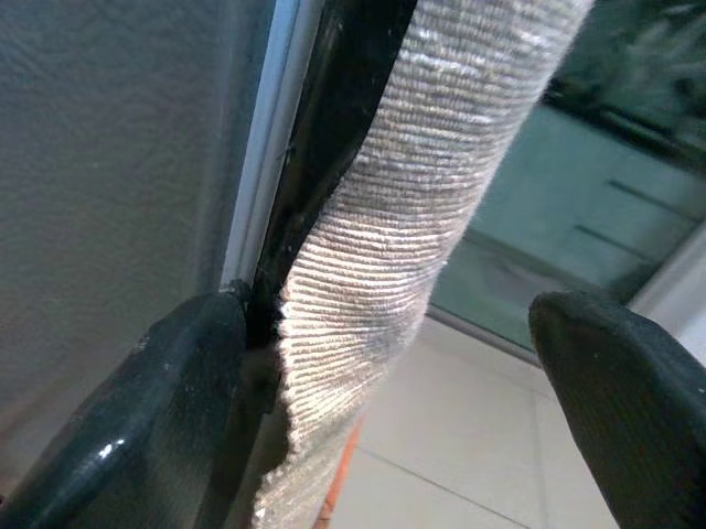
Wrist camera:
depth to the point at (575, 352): 8.4 centimetres
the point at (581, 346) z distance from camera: 8.1 centimetres
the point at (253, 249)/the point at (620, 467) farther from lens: the point at (253, 249)
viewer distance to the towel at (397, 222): 8.9 centimetres
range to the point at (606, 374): 7.4 centimetres
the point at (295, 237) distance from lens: 9.3 centimetres
